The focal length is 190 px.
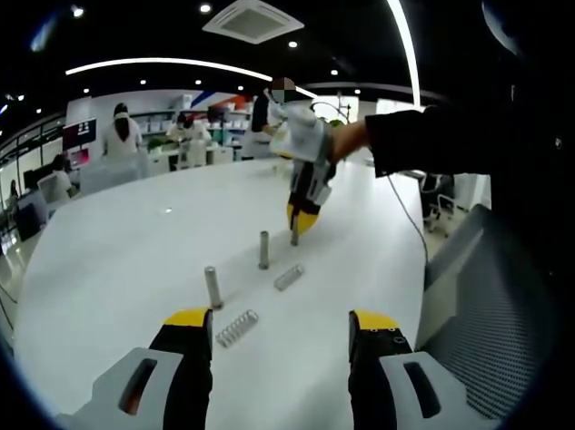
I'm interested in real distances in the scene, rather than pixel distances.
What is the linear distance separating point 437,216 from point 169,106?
6.166 metres

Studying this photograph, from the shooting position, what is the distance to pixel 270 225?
41.5 centimetres

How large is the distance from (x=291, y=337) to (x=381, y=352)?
13.4 cm

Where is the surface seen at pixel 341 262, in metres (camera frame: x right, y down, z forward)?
(0.090, 0.079, 0.305)

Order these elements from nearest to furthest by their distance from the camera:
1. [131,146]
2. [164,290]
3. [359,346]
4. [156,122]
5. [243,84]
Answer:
[359,346] → [164,290] → [131,146] → [156,122] → [243,84]

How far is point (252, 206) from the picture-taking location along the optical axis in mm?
518

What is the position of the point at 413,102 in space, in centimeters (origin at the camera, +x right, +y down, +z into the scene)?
(302.0, -274.1, 327.2)

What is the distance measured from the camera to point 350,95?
13.791ft

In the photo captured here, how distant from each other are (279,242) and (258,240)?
0.128 ft

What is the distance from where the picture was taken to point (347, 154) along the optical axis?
0.277m

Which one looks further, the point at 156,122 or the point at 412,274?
the point at 156,122

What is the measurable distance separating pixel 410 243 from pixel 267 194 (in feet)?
1.472

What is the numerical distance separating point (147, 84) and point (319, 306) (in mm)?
5291

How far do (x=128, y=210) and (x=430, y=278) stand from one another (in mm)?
788

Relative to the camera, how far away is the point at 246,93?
4594mm

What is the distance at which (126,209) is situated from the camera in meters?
0.445

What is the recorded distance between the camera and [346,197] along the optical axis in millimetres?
673

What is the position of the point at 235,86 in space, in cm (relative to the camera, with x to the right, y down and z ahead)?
(-140.3, -355.4, 430.3)

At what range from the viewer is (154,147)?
2740 mm

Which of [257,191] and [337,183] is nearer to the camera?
[257,191]

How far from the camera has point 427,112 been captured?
0.712 feet

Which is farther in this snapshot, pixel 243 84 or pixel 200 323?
pixel 243 84

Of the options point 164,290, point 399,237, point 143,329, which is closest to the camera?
point 143,329
